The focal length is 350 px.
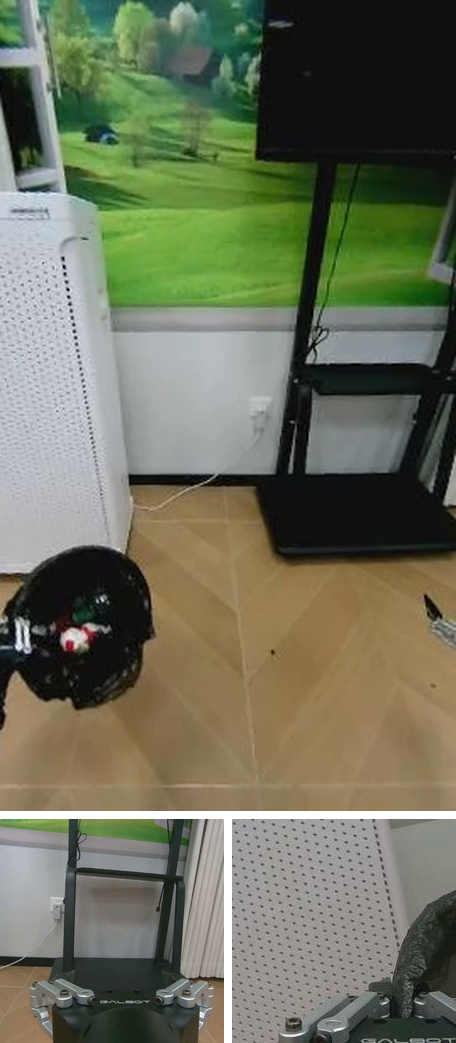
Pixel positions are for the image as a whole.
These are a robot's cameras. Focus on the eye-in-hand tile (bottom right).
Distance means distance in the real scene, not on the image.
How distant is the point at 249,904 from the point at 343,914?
6.59 inches

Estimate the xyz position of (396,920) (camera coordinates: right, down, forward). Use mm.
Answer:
(92, -19, 606)

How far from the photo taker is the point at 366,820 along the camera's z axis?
22.92 inches

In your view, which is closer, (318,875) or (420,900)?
(318,875)

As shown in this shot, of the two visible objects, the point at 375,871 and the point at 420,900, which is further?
the point at 420,900

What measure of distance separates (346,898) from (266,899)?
14.0cm

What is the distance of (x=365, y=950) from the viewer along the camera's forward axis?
2.008 ft

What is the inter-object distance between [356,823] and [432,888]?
1.873ft

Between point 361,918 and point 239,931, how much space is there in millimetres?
217

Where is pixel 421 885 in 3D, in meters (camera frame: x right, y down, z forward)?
(0.248, -0.146, 1.093)

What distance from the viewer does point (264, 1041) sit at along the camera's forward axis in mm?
657

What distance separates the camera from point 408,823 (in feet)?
3.516

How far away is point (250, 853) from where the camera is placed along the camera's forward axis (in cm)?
61.6

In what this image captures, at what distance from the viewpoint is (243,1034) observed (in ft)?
2.167

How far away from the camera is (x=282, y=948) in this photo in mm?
631

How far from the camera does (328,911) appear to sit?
2.007 ft

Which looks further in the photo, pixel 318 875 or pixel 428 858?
pixel 428 858

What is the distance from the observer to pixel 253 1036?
65.8 centimetres

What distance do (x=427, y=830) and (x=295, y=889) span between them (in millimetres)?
620

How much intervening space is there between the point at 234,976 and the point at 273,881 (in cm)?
18.6

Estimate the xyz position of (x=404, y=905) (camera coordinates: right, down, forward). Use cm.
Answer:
(10.9, -4.5, 61.8)
